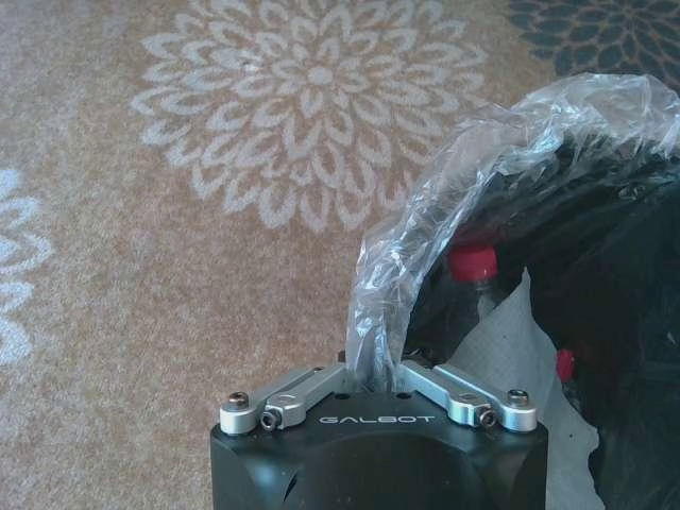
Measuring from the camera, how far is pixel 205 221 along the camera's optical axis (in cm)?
44.8

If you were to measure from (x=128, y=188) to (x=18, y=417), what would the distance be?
241 mm

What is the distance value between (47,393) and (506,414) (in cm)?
40.9

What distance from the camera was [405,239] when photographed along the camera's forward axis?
0.171 m

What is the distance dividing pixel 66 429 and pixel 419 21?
63.4 cm

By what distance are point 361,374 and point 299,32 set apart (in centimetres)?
52.7

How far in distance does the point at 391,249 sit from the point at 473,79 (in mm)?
469

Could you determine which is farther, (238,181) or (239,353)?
(238,181)

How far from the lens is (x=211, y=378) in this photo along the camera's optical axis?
15.37 inches

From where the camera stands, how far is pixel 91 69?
20.16 inches

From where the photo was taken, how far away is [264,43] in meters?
0.546

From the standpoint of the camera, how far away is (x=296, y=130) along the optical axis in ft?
1.640

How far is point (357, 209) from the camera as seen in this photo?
0.466 m

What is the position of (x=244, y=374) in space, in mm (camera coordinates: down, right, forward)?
(108, -91, 394)

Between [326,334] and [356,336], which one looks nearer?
[356,336]

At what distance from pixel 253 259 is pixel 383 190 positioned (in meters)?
0.165

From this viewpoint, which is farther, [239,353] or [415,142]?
[415,142]

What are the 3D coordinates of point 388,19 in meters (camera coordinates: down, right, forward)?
(-0.335, 0.065, 0.578)

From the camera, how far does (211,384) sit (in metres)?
0.389

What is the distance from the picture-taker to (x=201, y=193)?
46.0cm

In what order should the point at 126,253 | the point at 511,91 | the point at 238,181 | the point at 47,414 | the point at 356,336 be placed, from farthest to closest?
the point at 511,91 → the point at 238,181 → the point at 126,253 → the point at 47,414 → the point at 356,336

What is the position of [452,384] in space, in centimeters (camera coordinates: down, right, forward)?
(4.4, 3.9, 14.9)

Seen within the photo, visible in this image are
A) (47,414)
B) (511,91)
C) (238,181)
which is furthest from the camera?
(511,91)
